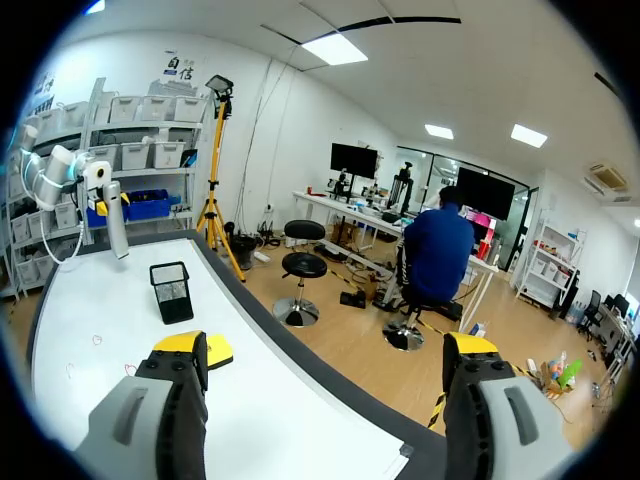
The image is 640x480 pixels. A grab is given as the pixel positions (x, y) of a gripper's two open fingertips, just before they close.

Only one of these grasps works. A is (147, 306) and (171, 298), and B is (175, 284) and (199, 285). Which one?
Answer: B

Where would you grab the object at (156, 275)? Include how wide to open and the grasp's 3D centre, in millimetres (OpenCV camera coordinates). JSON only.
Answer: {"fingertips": [[151, 298], [194, 293]], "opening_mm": 90, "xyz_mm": [-280, 94, 304]}

